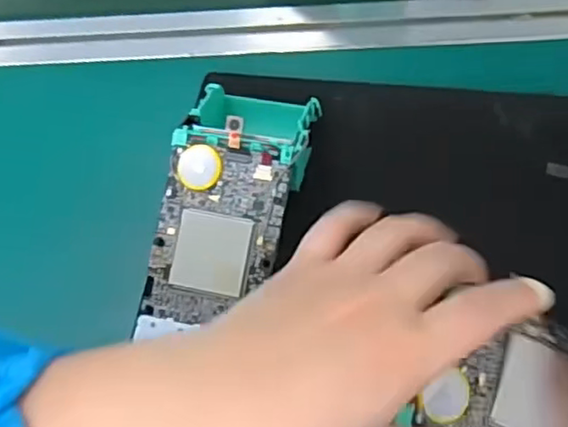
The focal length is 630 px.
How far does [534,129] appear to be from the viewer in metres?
0.367

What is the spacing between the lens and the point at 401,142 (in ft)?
1.213

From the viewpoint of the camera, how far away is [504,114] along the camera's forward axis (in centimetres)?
37.9

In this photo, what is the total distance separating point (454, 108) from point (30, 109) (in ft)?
3.073

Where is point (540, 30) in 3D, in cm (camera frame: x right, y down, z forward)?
(18.2, -12.9, 41.7)

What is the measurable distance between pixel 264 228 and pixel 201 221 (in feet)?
0.114

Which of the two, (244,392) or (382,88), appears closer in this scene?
(244,392)

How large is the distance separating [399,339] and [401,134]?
0.534ft

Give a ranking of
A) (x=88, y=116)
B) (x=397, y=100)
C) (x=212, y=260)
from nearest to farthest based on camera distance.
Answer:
(x=212, y=260), (x=397, y=100), (x=88, y=116)

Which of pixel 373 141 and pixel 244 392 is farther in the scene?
pixel 373 141

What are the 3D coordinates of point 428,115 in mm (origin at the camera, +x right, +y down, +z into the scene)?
(91, -62, 383)

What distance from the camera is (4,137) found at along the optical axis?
1.110 m

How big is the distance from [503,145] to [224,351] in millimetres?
213

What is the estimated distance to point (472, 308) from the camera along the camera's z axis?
250mm

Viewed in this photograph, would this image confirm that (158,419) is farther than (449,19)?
No

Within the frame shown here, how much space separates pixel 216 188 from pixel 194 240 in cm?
3.0

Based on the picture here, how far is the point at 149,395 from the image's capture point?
24.5 centimetres

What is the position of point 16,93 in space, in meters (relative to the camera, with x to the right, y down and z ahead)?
(-0.453, -0.207, 1.100)

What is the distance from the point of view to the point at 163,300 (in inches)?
13.73

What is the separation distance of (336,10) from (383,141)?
14.4cm

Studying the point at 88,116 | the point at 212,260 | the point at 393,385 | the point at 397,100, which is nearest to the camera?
the point at 393,385

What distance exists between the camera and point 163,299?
34.9 centimetres

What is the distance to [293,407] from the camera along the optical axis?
0.240 metres
